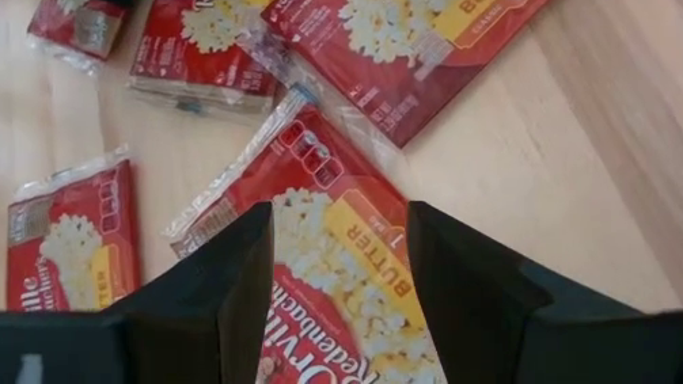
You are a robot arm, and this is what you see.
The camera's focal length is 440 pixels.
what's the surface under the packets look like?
it's pale and smooth with a light wood grain.
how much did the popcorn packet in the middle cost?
can't tell from the photo
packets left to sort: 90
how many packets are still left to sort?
90 packets
Gripper aimed at the bag at pixel (x=334, y=234), within 0.03m?
no
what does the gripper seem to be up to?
probably picking up a popcorn packet
